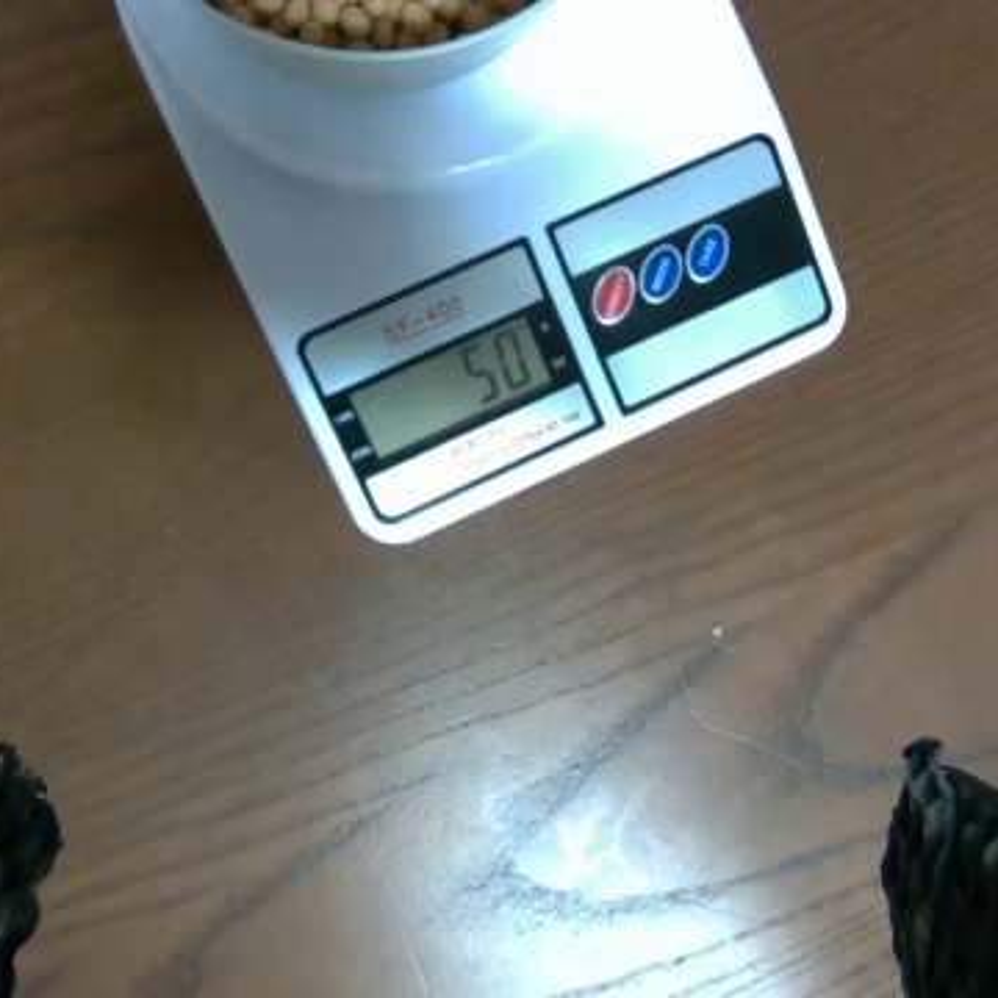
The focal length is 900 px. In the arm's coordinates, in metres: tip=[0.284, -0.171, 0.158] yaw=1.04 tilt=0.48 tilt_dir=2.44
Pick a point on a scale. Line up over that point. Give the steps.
Scale: pixel (528, 248)
Going straight down, the gripper lands at: (420, 627)
Offset right in the image ≈ 0.027 m
Offset up in the image ≈ 0.104 m
Image right, in the arm's axes = (cos(yaw), sin(yaw)) = (cos(1.04), sin(1.04)) = (0.506, 0.862)
Image up, in the arm's axes = (-sin(yaw), cos(yaw)) = (-0.862, 0.506)
Move = offset right * image right + offset up * image up = 0.027 * (0.506, 0.862) + 0.104 * (-0.862, 0.506) = (-0.076, 0.076) m
Target = tip + move = (0.284, -0.171) + (-0.076, 0.076) = (0.208, -0.095) m
Distance to move = sqrt((-0.076)^2 + 0.076^2) = 0.107 m
Lined up before moving (within 0.02 m)? 0.107 >= 0.02, so no
